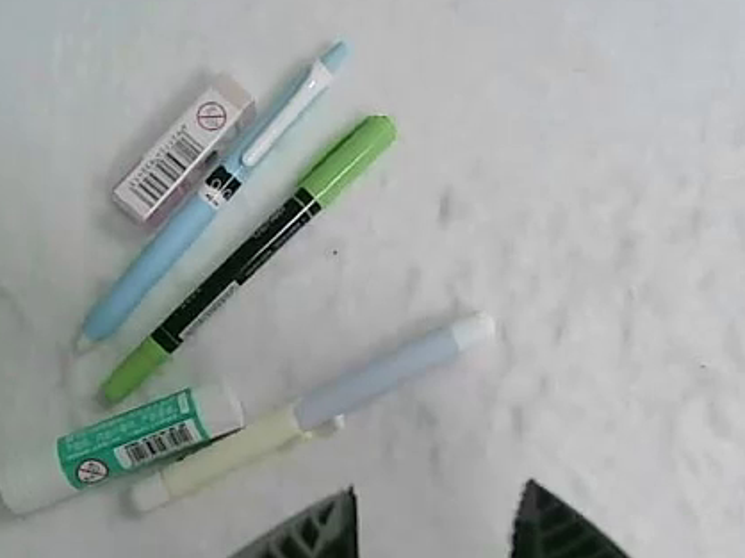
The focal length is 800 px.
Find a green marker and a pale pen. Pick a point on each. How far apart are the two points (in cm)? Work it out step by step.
Green marker: pixel (257, 257), depth ≈ 28.9 cm
Pale pen: pixel (318, 407), depth ≈ 29.1 cm
Difference across the image ≈ 5.8 cm
Depth difference = 29.1 - 28.9 = 0.2 cm
Total distance = √(difference across the image² + depth difference²) = √(5.8² + 0.2²) = 5.8 cm
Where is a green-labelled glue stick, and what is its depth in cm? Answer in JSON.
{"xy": [122, 448], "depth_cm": 27.1}
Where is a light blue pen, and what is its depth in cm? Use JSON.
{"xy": [211, 191], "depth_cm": 28.9}
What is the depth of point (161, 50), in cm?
29.8
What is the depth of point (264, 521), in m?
0.291
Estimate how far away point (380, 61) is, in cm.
30.5
